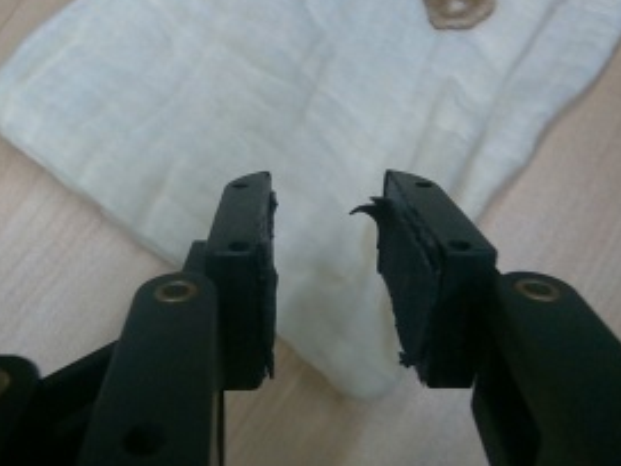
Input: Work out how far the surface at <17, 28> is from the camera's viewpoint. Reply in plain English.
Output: The camera is 15.7 centimeters from the surface at <17, 28>.
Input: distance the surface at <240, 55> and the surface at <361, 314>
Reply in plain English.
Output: Roughly 9.0 centimeters in a straight line.
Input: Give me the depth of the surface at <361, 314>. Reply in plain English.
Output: That's 14.2 centimeters.
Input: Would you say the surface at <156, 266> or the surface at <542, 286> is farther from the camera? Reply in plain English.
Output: It's the surface at <156, 266>.
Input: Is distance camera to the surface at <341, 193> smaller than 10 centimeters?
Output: No.
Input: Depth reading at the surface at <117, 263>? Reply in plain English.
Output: 14.1 centimeters or so.
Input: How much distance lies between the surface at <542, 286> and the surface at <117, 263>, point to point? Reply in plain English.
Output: Just about 11.2 centimeters.
